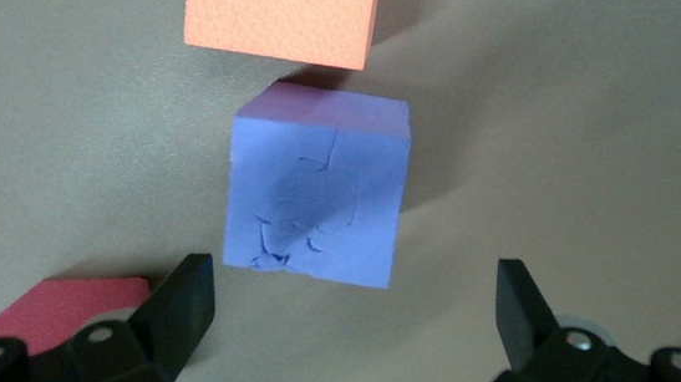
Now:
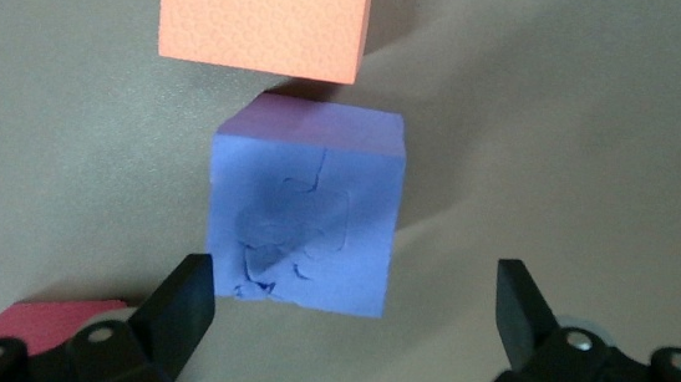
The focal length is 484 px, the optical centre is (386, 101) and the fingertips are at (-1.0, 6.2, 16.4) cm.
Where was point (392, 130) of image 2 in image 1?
[398, 115]
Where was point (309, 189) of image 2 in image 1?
[321, 167]
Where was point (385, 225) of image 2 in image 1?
[392, 202]
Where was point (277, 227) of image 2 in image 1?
[291, 202]
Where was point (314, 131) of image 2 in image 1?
[325, 115]
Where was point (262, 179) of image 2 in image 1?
[277, 158]
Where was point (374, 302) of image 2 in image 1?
[381, 274]
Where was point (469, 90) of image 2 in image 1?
[471, 78]
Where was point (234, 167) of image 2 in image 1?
[252, 147]
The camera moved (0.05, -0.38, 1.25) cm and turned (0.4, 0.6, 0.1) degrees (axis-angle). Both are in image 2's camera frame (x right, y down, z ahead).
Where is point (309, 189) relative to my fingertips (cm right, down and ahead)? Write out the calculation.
In image 1: (321, 167)
Lens distortion: small
Without the rotation = (321, 167) rotated by (-0.4, -0.6, -0.1) degrees = (316, 171)
Disparity in y = 171 − 189 = -18 px
Pixels from centre = 171 − 101 = 70 px
Depth = (focal length × move down − pixels from centre × move ahead) ÷ disparity = (484 × (-0.38) − 70 × 1.25) ÷ (-18) = (-183.92 − 87.5) ÷ (-18) = -271.42 ÷ (-18) = 15.1 cm
Right of the camera = (x − centre x) × depth ÷ focal length = (309 − 386) × 15.1 ÷ 484 = -2.4 cm
Down from the camera = (y − centre y) × depth ÷ focal length = (189 − 101) × 15.1 ÷ 484 = 2.7 cm
Offset = (right, down, depth) − fingertips = (-2.4, 2.7, 15.1) − (-1.0, 6.2, 16.4) = (-1.4, -3.5, -1.3) cm
Between the fingers? no
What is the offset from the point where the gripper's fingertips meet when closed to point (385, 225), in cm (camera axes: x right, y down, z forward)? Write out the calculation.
In image 1: (392, 202)
Lens distortion: small
Without the rotation = (392, 202) rotated by (-0.4, -0.6, -0.1) degrees = (387, 206)
Disparity in y = 206 − 225 = -19 px
Pixels from centre = 206 − 101 = 105 px
Depth = (focal length × move down − pixels from centre × move ahead) ÷ disparity = (484 × (-0.38) − 105 × 1.25) ÷ (-19) = (-183.92 − 131.25) ÷ (-19) = -315.17 ÷ (-19) = 16.6 cm
Right of the camera = (x − centre x) × depth ÷ focal length = (385 − 386) × 16.6 ÷ 484 = 0.0 cm
Down from the camera = (y − centre y) × depth ÷ focal length = (225 − 101) × 16.6 ÷ 484 = 4.3 cm
Offset = (right, down, depth) − fingertips = (0.0, 4.3, 16.6) − (-1.0, 6.2, 16.4) = (1.0, -1.9, 0.2) cm
Between the fingers? no
